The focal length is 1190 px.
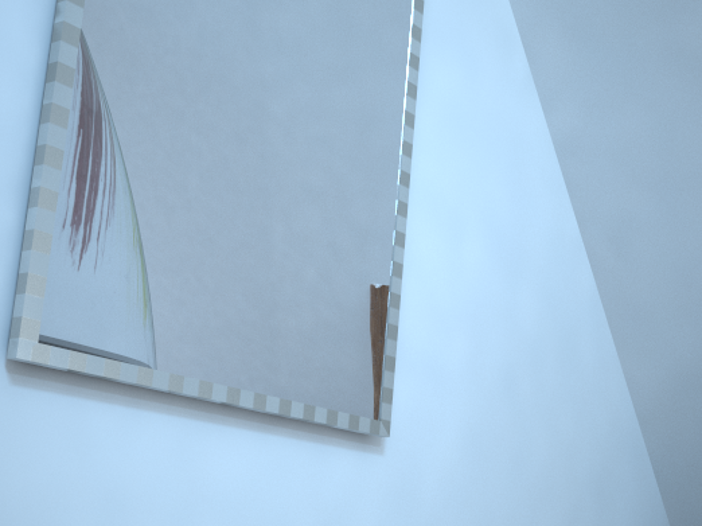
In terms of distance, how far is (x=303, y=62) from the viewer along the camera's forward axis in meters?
2.54

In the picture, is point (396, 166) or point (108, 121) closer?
point (108, 121)

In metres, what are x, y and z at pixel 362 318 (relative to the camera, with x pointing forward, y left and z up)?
(2.61, -0.03, -0.12)

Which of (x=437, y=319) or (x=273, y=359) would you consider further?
(x=437, y=319)

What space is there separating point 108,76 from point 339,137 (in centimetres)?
62

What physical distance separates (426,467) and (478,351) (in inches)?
14.3

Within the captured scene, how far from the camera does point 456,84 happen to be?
3041 mm

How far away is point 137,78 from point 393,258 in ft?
2.54

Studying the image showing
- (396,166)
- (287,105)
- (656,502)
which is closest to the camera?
(287,105)

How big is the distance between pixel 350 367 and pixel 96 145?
29.9 inches

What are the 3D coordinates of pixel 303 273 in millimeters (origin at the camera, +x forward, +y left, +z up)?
(2477, 97, -23)

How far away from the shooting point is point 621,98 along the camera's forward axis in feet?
10.6

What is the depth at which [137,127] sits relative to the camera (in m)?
2.18

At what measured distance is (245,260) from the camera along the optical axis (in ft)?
7.72

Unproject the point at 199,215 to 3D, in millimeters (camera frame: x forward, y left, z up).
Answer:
(2270, 280, 86)

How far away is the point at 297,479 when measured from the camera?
8.05 feet

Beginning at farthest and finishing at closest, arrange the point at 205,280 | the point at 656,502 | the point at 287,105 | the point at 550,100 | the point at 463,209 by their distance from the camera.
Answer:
the point at 656,502 > the point at 550,100 > the point at 463,209 > the point at 287,105 > the point at 205,280

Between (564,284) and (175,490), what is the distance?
1546mm

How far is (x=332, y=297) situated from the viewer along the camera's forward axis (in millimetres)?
2542

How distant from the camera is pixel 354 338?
2585mm

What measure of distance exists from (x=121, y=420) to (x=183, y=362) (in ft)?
0.52

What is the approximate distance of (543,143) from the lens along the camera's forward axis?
3.36 m

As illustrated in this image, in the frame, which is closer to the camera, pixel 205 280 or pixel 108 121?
pixel 108 121
